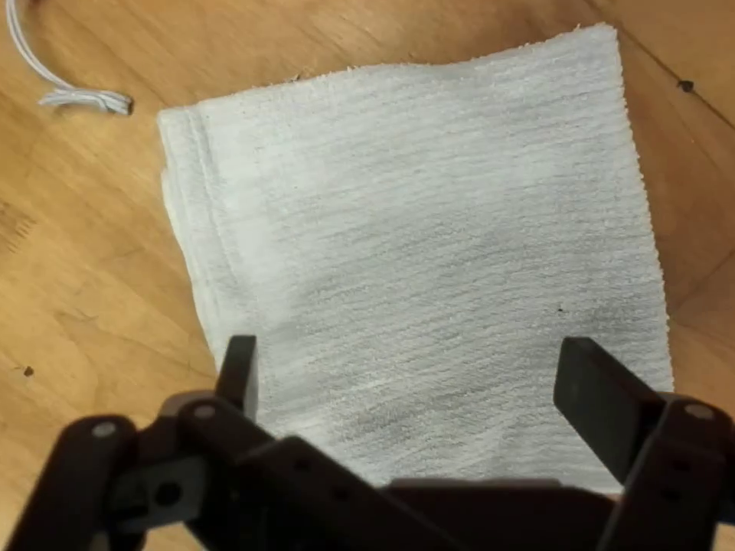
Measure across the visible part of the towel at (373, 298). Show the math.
Actual size ≈ 20.8 cm
Opposite edges: (203, 328), (657, 249)
Size in pixels = √((657 − 203)² + (328 − 249)²) = 461 px
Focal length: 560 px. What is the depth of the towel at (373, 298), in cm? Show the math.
Depth = focal length × actual size ÷ size in pixels = 560 × 20.8 ÷ 461 = 25.3 cm
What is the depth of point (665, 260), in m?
0.256
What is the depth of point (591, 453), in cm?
26.3
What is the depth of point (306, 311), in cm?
26.8
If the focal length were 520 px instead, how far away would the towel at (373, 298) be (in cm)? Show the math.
Depth = focal length × actual size ÷ size in pixels = 520 × 20.8 ÷ 461 = 23.5 cm
